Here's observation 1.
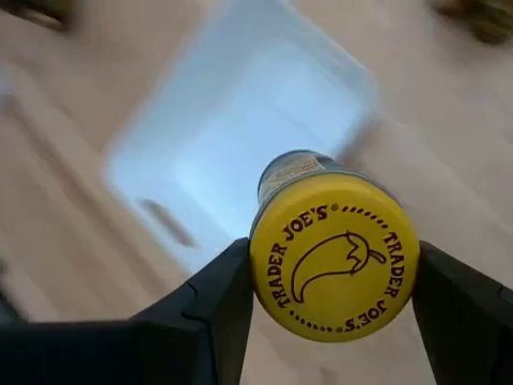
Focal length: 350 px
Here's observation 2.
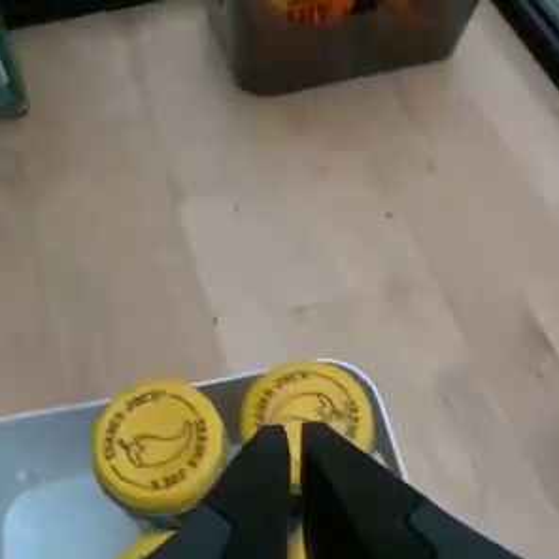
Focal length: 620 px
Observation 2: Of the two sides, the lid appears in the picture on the left.
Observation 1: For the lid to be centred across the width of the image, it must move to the left.
